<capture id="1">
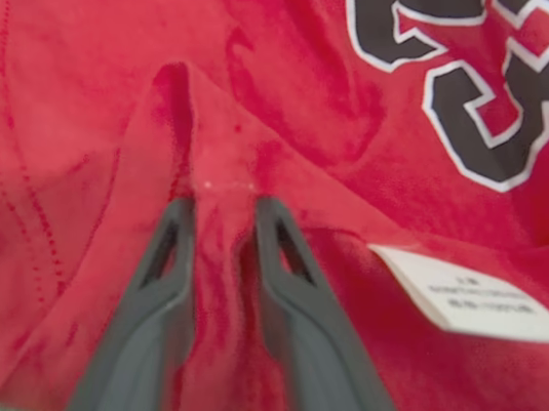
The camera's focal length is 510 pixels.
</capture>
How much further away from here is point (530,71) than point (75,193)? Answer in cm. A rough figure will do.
roughly 4 cm
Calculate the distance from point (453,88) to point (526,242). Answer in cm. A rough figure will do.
roughly 5 cm
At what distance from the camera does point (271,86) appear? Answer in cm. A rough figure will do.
roughly 14 cm
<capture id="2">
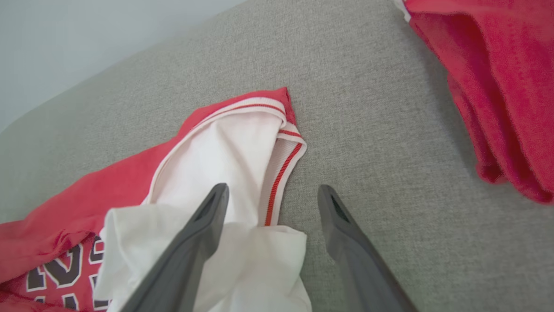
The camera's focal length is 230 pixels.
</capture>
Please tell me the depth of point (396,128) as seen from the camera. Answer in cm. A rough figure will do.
roughly 14 cm
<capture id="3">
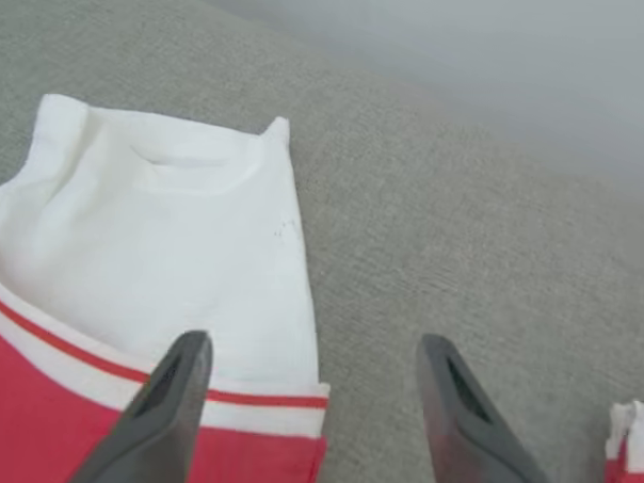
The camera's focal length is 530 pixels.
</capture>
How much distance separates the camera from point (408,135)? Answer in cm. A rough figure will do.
roughly 27 cm
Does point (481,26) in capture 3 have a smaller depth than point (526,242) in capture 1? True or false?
false
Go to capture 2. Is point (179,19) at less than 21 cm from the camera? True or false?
false
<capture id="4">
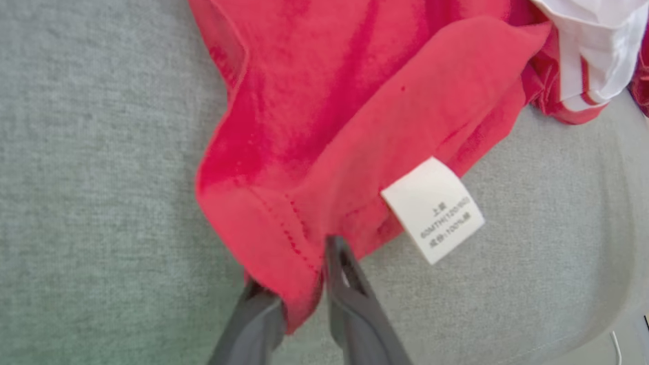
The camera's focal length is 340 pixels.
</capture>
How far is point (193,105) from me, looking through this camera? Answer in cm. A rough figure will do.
roughly 10 cm
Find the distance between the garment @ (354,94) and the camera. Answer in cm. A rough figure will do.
roughly 14 cm
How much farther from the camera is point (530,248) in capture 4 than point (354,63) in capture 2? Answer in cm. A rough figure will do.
4 cm
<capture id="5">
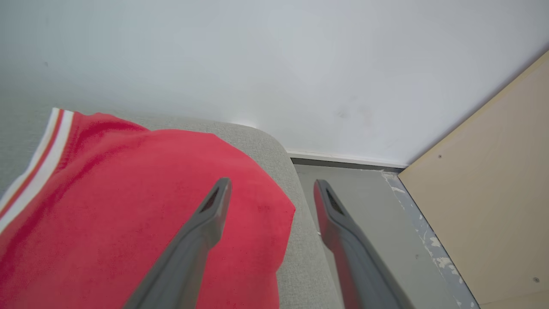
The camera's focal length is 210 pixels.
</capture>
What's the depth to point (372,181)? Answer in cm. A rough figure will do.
roughly 110 cm
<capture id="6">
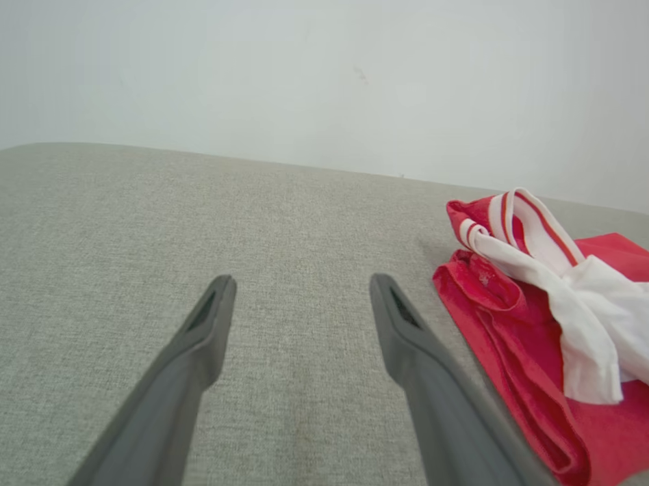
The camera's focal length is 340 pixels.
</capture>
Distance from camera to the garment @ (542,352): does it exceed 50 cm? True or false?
false
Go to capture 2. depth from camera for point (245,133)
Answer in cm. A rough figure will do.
roughly 14 cm
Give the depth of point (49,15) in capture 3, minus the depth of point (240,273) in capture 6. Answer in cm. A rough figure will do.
6 cm
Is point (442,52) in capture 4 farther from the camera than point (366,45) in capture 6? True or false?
false
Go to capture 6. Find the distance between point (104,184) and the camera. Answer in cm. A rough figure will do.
roughly 30 cm
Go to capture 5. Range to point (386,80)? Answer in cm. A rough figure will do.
roughly 65 cm
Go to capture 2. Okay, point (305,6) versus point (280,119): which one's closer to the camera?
point (280,119)
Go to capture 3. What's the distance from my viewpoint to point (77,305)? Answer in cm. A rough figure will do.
roughly 19 cm
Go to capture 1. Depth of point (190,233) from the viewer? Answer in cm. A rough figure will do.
roughly 9 cm
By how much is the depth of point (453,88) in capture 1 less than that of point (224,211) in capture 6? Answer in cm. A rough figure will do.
13 cm
